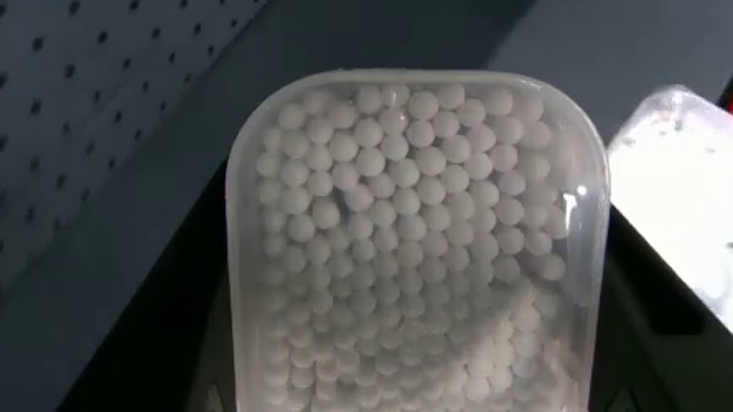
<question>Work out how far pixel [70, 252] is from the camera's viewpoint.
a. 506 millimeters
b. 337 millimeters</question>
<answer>b</answer>
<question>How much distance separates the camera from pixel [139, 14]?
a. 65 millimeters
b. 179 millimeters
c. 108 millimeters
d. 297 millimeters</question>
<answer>d</answer>
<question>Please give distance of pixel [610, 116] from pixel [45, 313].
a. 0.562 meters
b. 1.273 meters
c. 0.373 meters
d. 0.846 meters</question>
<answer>c</answer>
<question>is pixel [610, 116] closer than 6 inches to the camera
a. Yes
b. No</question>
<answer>b</answer>
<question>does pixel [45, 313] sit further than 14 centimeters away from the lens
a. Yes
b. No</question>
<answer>a</answer>
